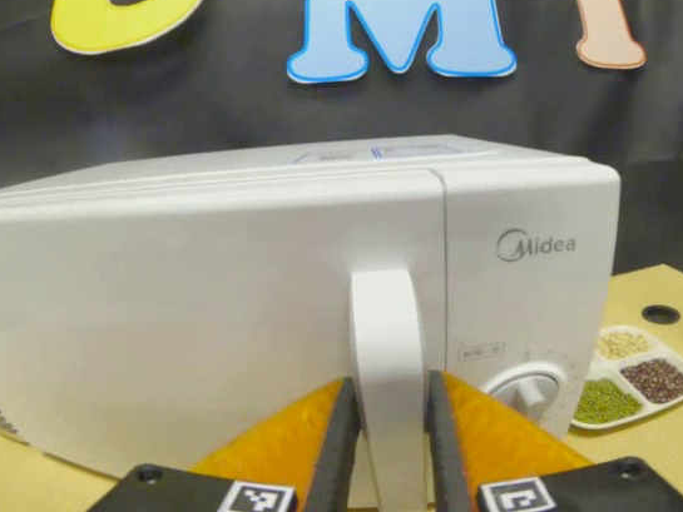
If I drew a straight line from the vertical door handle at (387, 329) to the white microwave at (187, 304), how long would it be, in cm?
approximately 7.8 cm

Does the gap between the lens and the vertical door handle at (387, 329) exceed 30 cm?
no

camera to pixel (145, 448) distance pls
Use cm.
approximately 18.4 cm

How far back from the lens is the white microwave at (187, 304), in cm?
approximately 14.7 cm

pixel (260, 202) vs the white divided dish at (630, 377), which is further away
the white divided dish at (630, 377)

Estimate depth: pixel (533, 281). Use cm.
approximately 14.7 cm

